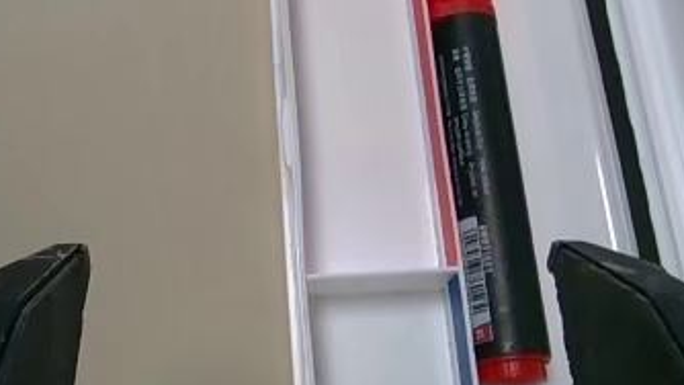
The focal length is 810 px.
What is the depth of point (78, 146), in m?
0.21
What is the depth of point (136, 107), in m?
0.22
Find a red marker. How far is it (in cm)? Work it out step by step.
Position in the image: (480, 152)
Opposite edges: (448, 161), (517, 150)
Size in pixels = √((517 − 448)² + (161 − 150)²) = 70 px
True size ≈ 1.7 cm
Distance from the camera = focal length × true size / size in pixels = 810 × 1.7 / 70 = 19.7 cm
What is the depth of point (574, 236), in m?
0.20
